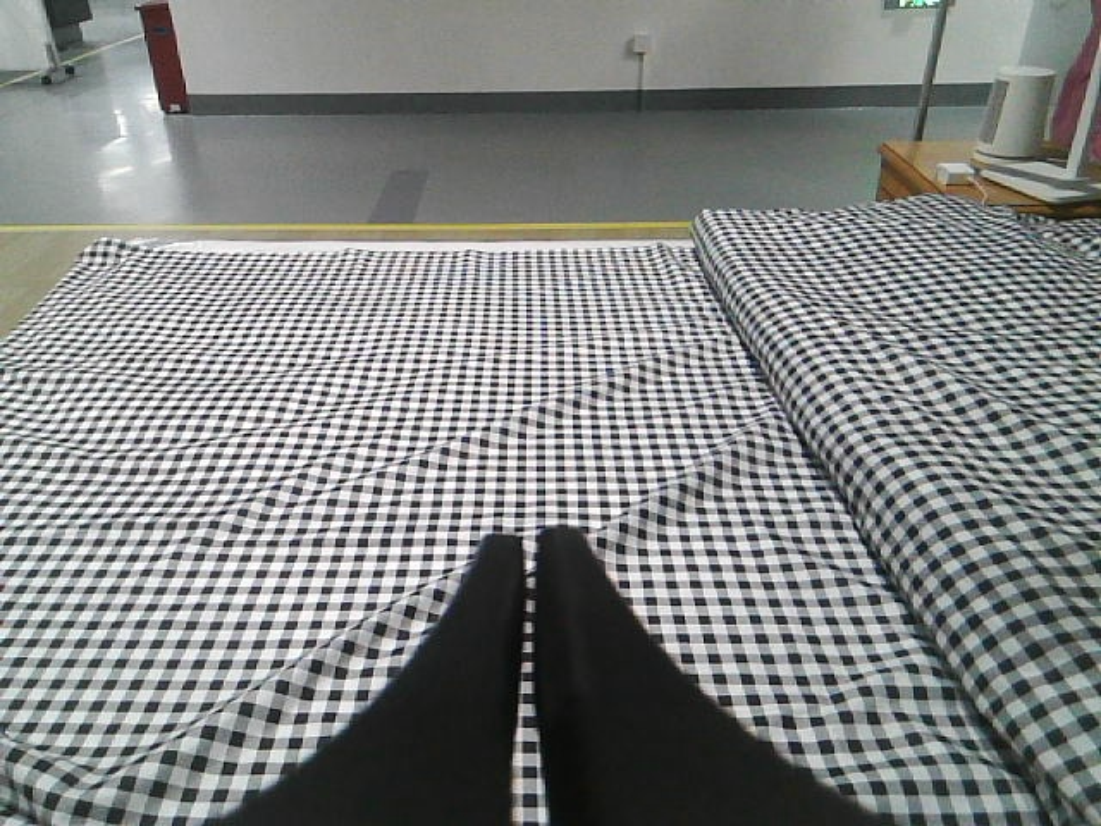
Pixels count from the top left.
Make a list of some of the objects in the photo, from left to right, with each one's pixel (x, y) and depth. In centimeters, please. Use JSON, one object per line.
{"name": "black white checkered tablecloth", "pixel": [239, 491], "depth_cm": 86.5}
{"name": "black white checkered tablecloth", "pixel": [940, 358], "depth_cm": 93.3}
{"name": "white cylindrical object", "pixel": [1014, 126], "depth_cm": 179.5}

